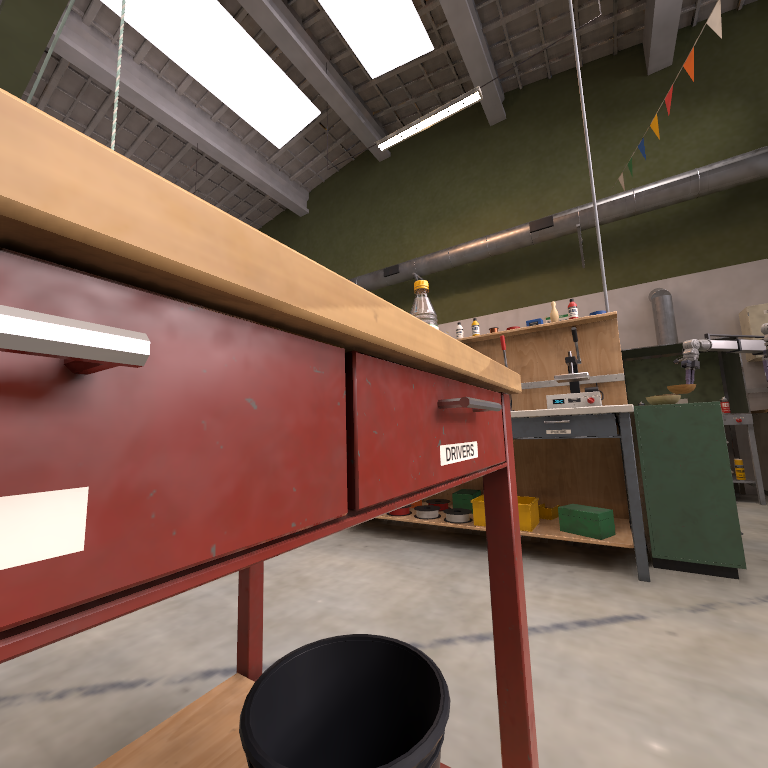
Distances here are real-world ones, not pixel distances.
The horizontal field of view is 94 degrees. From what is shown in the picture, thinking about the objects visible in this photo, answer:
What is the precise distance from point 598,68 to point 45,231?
295.60 inches

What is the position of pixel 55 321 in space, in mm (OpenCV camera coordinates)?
(-91, -17, 99)

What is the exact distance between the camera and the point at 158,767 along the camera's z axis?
2.252 ft

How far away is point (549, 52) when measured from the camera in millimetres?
5183

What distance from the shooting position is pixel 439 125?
652.9 cm

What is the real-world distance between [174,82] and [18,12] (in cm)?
184.9

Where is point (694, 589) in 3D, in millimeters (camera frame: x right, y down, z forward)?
(1490, 986, 1717)

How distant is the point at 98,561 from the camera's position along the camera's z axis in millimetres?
131

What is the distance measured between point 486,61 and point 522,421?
5445 mm

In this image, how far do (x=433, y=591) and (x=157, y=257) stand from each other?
199.9 cm

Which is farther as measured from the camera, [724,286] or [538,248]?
[538,248]

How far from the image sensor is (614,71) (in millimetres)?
5062

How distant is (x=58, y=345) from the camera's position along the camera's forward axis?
3.89 inches

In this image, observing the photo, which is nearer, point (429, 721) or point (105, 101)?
point (429, 721)

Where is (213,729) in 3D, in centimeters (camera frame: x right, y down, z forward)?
(-36.8, 74.5, 77.2)

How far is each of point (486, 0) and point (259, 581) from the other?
266.22 inches

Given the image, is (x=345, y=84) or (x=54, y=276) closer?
(x=54, y=276)

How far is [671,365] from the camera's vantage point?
14.162 ft

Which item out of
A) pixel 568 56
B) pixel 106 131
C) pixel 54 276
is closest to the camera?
pixel 54 276

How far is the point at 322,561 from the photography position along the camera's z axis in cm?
225.9

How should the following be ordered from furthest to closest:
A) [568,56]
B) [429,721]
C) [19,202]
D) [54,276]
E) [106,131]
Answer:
[106,131], [568,56], [429,721], [54,276], [19,202]

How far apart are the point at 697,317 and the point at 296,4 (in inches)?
263.00

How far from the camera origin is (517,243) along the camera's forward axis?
16.815ft
